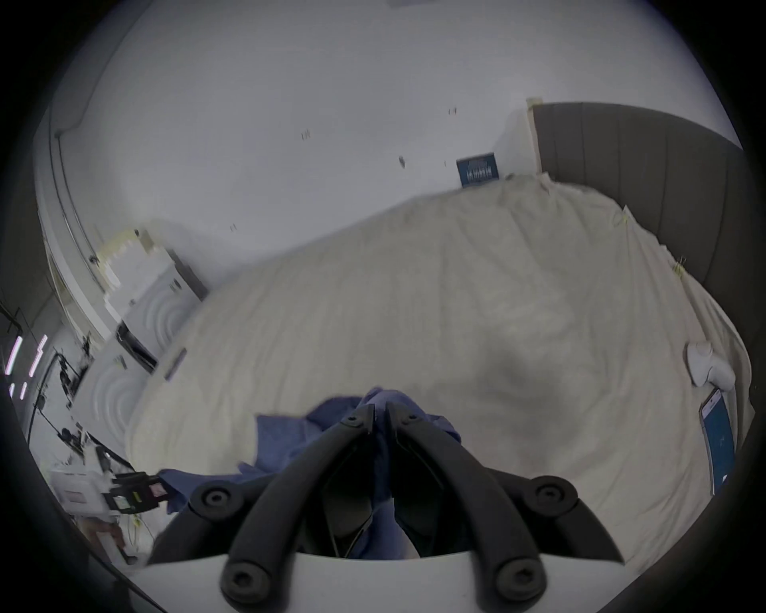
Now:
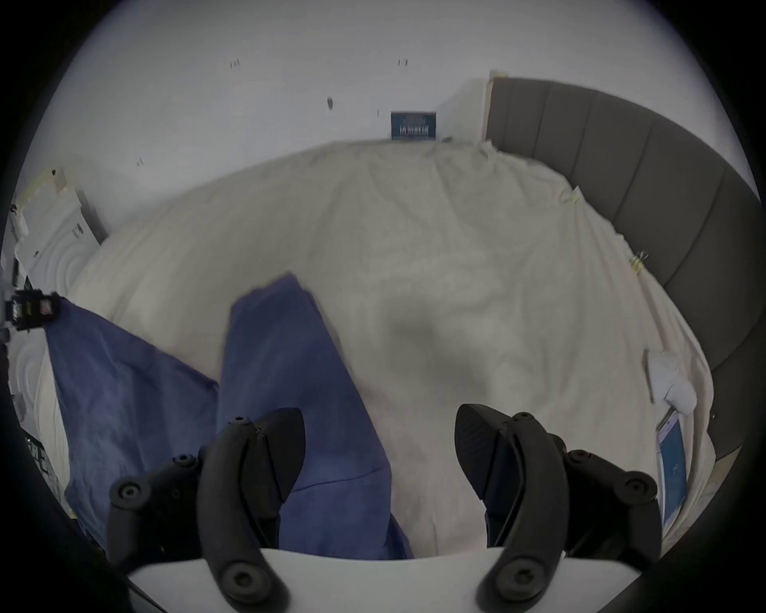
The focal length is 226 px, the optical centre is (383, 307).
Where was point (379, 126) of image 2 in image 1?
[448, 176]
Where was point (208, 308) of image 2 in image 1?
[366, 353]
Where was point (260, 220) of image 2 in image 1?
[386, 282]
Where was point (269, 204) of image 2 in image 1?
[387, 267]
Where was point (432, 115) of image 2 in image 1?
[491, 155]
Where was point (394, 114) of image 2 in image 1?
[459, 162]
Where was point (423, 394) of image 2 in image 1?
[532, 394]
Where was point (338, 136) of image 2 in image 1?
[415, 191]
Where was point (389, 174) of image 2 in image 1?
[477, 230]
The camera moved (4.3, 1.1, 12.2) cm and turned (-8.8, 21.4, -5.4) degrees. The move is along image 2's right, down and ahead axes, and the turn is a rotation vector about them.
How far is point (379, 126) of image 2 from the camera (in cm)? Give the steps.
In image 1: (448, 176)
Lens distortion: too large to triangulate
Estimated depth ≈ 69.3 cm
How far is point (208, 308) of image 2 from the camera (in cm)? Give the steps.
In image 1: (366, 353)
Lens distortion: too large to triangulate
Estimated depth ≈ 22.0 cm
